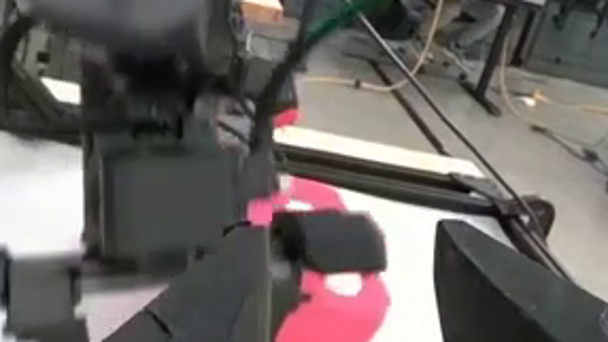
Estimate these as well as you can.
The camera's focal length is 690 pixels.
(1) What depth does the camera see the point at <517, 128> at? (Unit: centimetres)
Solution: about 447.7 cm
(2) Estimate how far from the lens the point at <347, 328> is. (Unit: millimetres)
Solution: about 444 mm
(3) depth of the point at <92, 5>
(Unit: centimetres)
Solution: about 21.1 cm
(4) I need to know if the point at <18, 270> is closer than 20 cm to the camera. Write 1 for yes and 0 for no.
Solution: 0
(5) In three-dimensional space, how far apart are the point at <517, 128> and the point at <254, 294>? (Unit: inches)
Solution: about 181.6 in
